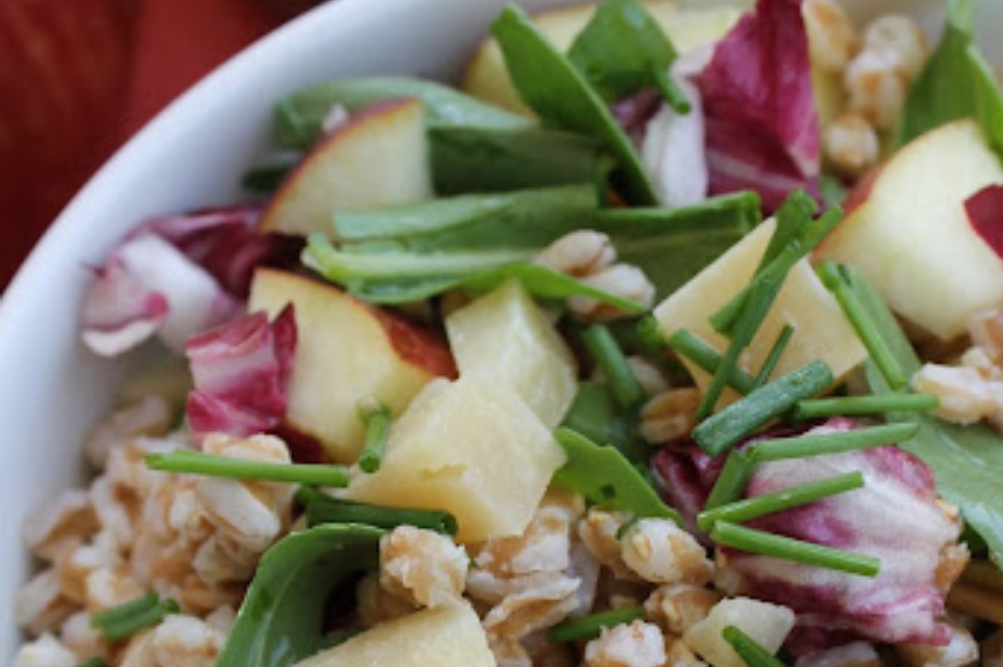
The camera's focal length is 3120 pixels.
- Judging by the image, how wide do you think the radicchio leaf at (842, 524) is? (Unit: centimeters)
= 2.3
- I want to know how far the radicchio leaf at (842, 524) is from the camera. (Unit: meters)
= 0.329
